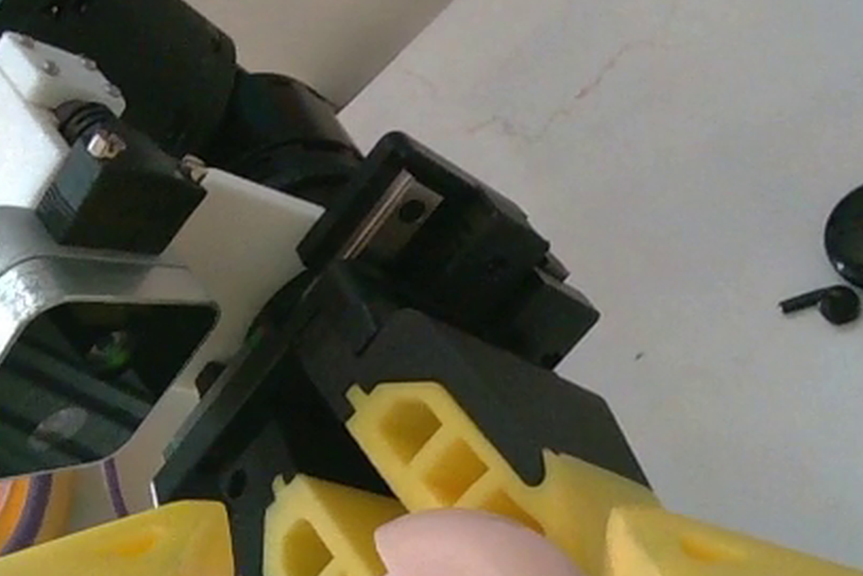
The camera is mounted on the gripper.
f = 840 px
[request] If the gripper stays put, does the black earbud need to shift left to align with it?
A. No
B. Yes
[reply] B. Yes
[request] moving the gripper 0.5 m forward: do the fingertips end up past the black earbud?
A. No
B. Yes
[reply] B. Yes
